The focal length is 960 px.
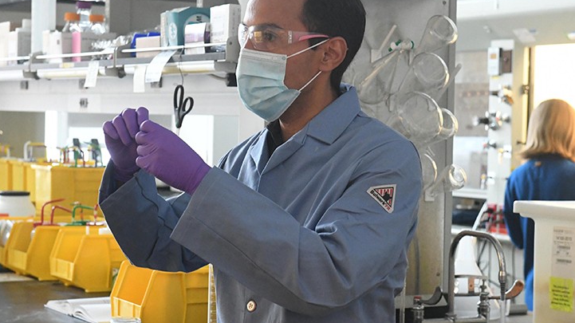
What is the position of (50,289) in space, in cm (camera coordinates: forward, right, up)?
(334, -82, -44)

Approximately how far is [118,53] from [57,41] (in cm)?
62

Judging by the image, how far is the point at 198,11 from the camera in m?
2.81

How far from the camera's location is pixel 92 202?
4190 mm

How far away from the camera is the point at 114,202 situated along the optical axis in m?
1.75

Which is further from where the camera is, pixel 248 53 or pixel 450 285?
pixel 450 285

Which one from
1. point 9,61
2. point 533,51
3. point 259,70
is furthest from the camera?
point 533,51

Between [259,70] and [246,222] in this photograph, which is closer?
[246,222]

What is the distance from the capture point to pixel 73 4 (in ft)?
16.0

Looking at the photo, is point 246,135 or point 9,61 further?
point 9,61

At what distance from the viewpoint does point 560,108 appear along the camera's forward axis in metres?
4.48

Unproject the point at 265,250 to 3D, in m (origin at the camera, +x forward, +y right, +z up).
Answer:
(1.41, -0.03, -0.13)

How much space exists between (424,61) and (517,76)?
3.16 m

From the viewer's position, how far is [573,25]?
5173 millimetres

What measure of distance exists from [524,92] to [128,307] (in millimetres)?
3589

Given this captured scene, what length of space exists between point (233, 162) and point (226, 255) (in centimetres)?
47

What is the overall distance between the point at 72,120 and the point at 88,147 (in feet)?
7.86

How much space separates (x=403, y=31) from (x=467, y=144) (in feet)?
11.2

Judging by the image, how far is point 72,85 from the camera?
13.6ft

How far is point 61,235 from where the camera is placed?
3398 mm

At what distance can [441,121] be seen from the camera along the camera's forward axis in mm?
2521

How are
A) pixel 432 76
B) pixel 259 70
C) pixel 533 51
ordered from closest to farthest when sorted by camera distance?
pixel 259 70
pixel 432 76
pixel 533 51

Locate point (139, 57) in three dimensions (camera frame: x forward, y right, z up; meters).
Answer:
(3.01, -0.46, 0.33)
